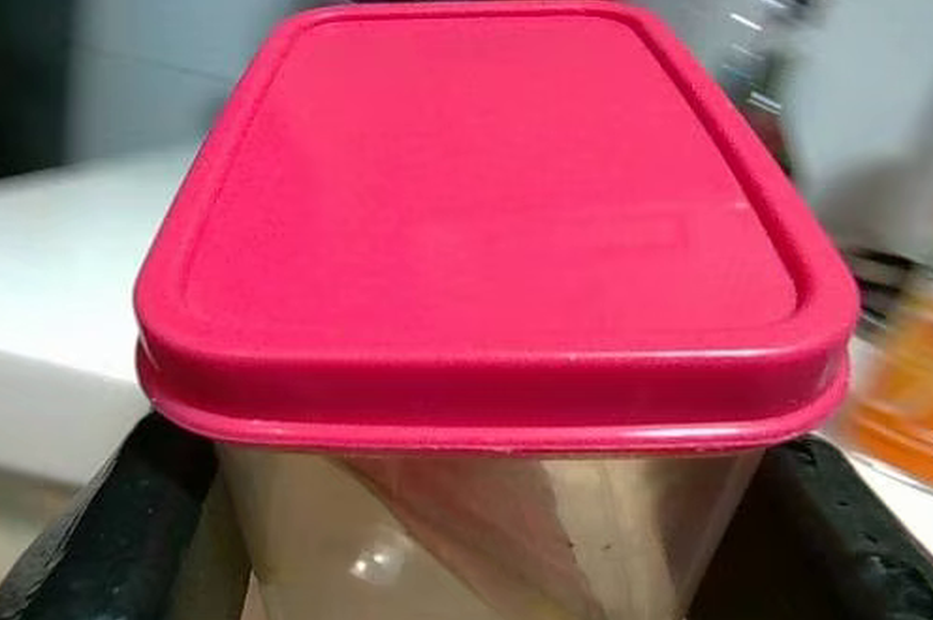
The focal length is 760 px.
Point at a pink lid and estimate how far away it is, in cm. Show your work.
Pixel: (465, 226)
Opposite edges: (162, 227), (817, 227)
Size in pixels = 817 - 162 = 655 px
Actual size ≈ 6.2 cm
Depth = focal length * actual size / size in pixels = 760 * 6.2 / 655 = 7.2 cm
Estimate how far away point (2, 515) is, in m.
0.188
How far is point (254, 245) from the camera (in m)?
0.072
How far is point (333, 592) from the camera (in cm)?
8.6
